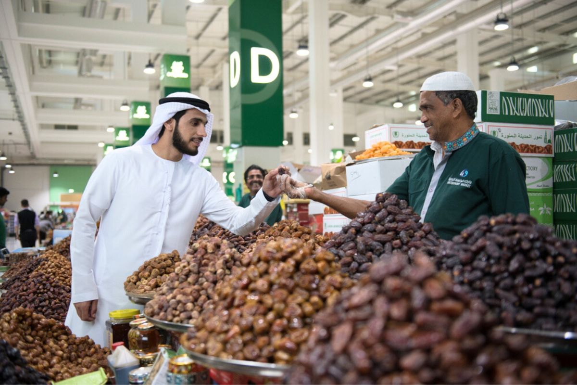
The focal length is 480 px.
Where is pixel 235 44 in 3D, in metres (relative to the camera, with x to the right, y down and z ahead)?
(-0.82, -2.32, 7.56)

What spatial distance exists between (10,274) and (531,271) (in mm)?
5253

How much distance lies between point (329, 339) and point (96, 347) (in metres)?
1.70

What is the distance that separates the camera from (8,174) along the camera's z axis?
3366 cm

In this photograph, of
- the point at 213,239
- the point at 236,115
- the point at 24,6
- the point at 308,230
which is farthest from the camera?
the point at 24,6

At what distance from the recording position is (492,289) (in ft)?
4.27

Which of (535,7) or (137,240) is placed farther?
(535,7)

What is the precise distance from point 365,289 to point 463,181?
1623 millimetres

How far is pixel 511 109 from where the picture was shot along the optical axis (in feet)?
13.4

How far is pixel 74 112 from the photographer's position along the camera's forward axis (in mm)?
18859

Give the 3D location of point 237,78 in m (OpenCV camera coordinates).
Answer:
(-0.80, -1.78, 7.58)

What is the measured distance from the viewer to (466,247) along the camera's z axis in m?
1.45

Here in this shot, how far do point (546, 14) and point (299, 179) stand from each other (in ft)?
38.3

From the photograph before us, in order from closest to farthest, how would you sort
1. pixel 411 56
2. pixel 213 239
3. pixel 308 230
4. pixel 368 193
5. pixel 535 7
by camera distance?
1. pixel 213 239
2. pixel 308 230
3. pixel 368 193
4. pixel 535 7
5. pixel 411 56

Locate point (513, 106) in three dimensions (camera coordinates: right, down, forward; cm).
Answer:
(190, -72, 408)

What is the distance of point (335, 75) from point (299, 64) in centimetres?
237

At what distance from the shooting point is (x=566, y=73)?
57.2ft

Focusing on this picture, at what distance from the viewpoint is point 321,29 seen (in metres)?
11.8

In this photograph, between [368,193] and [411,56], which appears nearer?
[368,193]

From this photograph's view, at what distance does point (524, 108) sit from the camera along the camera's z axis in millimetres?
4098

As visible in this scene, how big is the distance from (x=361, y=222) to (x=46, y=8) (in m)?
14.7

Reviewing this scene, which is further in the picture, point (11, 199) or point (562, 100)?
point (11, 199)

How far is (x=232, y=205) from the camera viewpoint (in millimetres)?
3260
